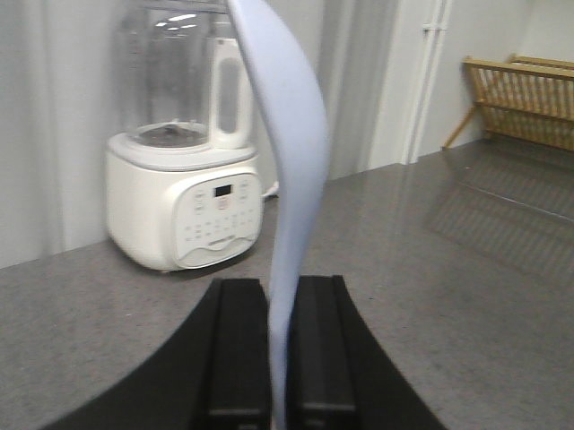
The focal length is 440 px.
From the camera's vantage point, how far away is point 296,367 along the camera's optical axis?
0.081 meters

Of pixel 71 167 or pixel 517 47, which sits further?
pixel 517 47

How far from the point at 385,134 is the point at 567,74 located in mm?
430

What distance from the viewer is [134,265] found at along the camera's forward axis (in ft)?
2.152

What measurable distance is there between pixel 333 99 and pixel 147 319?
0.628 metres

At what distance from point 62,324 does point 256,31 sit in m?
0.538

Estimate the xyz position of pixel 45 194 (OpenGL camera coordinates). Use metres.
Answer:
(-0.335, 0.004, -0.654)

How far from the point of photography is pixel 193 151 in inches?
23.85

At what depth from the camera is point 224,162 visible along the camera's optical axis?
0.609 meters

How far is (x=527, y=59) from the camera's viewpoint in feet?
4.526

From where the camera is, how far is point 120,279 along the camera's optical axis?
0.620 metres

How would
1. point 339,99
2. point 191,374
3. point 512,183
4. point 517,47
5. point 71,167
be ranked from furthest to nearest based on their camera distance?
point 517,47
point 512,183
point 339,99
point 71,167
point 191,374

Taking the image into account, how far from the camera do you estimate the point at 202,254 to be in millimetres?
619

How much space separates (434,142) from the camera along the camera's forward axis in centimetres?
129.5

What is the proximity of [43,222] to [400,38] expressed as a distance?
829 millimetres

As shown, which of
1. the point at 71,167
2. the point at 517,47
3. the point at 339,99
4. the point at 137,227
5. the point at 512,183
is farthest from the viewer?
the point at 517,47

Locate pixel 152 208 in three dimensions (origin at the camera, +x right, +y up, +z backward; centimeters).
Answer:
(-16.0, -1.4, -57.9)

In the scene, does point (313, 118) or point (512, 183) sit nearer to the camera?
point (313, 118)

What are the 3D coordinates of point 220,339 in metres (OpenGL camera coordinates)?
(-0.011, -0.028, -0.088)

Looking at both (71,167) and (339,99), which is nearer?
(71,167)

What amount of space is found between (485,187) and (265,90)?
3.681ft

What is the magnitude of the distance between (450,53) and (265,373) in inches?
49.28

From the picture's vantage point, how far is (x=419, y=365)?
20.37 inches
